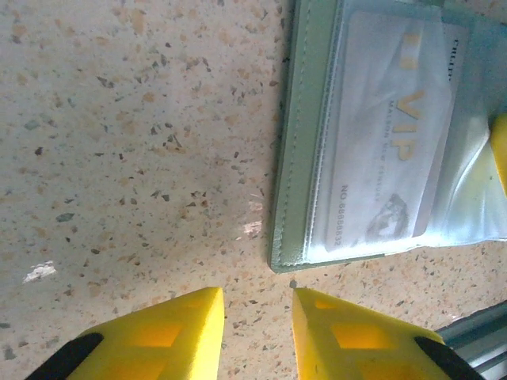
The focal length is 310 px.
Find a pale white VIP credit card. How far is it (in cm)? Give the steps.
Position in the image: (404, 61)
Edges: (365, 244), (411, 18)
Size in pixels = sqrt((411 - 365)^2 + (244 - 18)^2) = 231 px
Real size: about 8.6 cm
Distance = focal length * real size / size in pixels = 310 * 8.6 / 231 = 11.5 cm
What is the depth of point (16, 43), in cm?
7.5
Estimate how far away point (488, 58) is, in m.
0.13
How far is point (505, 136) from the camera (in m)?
0.13
